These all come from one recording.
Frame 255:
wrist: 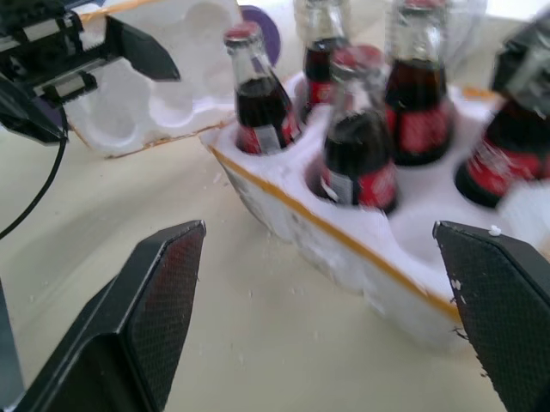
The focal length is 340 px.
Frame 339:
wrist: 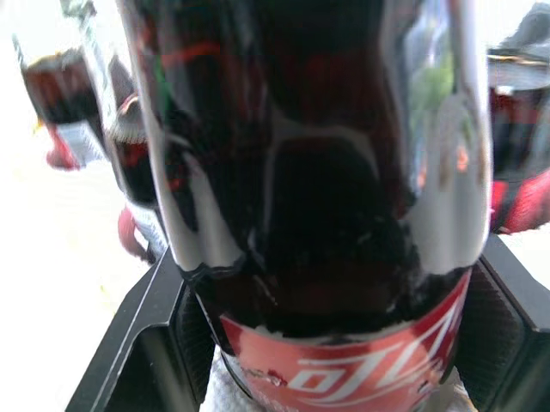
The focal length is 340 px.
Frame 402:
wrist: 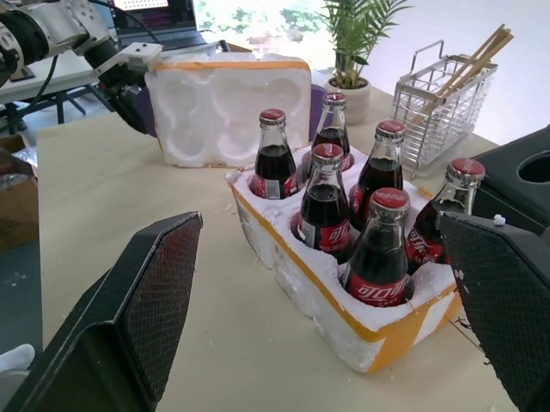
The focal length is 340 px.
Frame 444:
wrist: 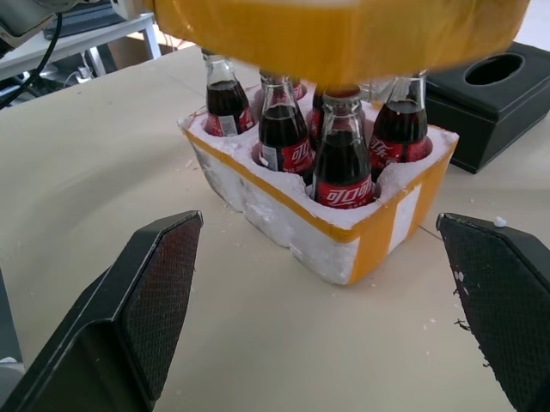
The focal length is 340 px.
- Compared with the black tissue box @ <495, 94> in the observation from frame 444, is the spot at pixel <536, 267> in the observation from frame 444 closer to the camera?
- yes
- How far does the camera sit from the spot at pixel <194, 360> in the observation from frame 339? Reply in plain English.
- Roughly 66 mm from the viewpoint.
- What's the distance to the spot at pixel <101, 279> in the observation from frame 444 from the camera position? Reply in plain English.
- Depth: 65 mm.
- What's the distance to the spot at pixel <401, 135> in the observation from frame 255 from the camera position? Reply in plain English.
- It's about 260 mm away.
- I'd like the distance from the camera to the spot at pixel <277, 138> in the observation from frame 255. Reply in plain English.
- 285 mm from the camera.
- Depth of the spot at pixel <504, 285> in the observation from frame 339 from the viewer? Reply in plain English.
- 61 mm or so.
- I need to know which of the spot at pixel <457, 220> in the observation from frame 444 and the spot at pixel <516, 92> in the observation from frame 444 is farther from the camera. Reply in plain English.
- The spot at pixel <516, 92> in the observation from frame 444 is farther.
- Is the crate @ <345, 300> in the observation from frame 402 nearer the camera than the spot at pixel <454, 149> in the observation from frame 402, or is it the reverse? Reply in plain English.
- The crate @ <345, 300> in the observation from frame 402 sits closer.
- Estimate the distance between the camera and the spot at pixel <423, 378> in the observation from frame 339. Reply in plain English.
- Estimated at 62 mm.
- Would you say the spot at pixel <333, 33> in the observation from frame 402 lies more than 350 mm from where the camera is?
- yes
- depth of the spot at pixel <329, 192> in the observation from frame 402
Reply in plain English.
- Close to 308 mm.
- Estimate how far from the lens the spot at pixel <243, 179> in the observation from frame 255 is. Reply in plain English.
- Roughly 292 mm from the viewpoint.
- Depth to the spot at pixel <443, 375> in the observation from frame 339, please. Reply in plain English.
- Around 66 mm.
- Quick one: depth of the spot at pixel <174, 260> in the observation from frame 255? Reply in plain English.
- I'd estimate 76 mm.
